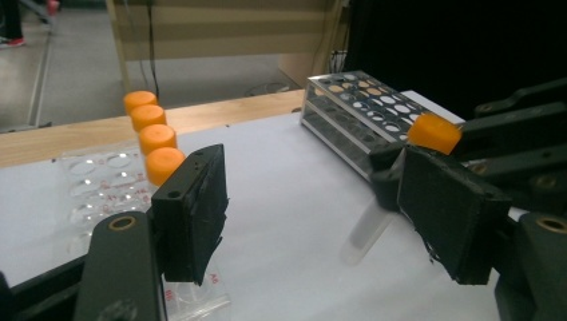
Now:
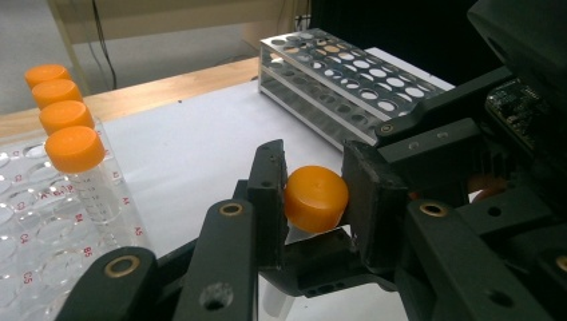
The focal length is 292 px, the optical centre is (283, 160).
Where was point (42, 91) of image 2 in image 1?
[138, 114]
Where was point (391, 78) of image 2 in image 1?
hidden
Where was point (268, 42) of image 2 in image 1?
[314, 80]
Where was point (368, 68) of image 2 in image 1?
[408, 113]
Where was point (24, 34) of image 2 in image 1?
[84, 48]
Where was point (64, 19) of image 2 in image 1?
[123, 39]
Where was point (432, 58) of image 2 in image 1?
[466, 103]
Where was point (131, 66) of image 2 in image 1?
[173, 84]
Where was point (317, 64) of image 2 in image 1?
[358, 104]
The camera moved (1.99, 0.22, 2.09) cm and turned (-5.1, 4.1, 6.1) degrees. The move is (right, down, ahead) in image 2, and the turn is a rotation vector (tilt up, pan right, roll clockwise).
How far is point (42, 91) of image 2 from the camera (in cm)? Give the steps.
In image 1: (138, 114)
Lens distortion: small
Without the rotation = (138, 114) rotated by (5.1, -4.1, -6.1) degrees = (103, 102)
Shift in x = 103 - 42 = 61 px
Pixels from centre = 103 - 283 = -180 px
Depth = (focal length · move right - pixels from centre · move ahead) / shift = (292 · 1.99 - (-180) · 2.09) / 61 = (581.08 - (-376.2)) / 61 = 957.28 / 61 = 15.7 cm
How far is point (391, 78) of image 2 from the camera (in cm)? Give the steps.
In image 1: hidden, so can't triangulate
Depth by eye ≈ 30.9 cm
